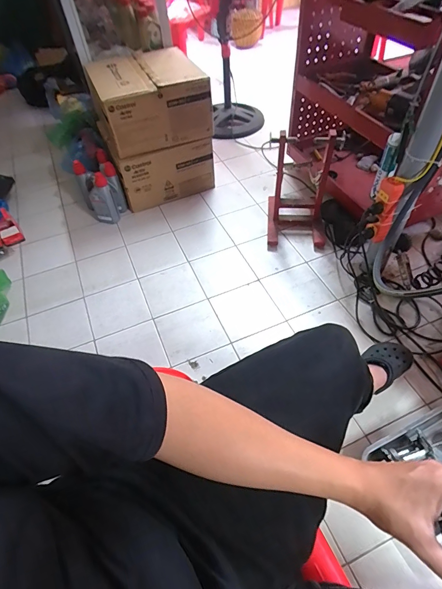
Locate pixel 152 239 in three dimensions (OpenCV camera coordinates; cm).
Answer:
(-29.4, -23.6, 148.4)

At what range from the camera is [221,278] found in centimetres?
131.4

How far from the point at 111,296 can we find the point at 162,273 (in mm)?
209

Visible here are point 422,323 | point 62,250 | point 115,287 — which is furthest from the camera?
point 62,250

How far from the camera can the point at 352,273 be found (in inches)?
49.53

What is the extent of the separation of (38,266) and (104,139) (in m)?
0.62

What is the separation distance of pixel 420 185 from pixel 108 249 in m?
1.15

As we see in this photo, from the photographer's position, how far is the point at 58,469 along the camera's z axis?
0.842 ft

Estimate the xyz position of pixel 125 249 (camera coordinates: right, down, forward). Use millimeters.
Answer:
(-403, -188, 1449)

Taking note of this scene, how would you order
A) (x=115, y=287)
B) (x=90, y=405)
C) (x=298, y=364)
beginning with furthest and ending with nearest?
(x=115, y=287) → (x=298, y=364) → (x=90, y=405)

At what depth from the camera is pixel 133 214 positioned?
1.60m

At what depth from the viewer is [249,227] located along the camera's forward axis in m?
1.47

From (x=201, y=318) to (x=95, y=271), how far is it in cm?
50.9

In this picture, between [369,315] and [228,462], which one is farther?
[369,315]

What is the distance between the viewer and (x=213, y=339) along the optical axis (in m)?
1.11

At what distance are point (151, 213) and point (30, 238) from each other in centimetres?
54.1

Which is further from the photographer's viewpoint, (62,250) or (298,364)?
(62,250)

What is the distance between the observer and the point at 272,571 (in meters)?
0.33

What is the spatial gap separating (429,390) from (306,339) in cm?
67.8

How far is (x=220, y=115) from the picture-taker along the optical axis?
204.3cm

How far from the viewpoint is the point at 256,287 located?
4.183 feet

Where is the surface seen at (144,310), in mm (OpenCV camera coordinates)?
(-272, 56, 1231)

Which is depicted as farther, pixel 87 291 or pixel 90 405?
pixel 87 291
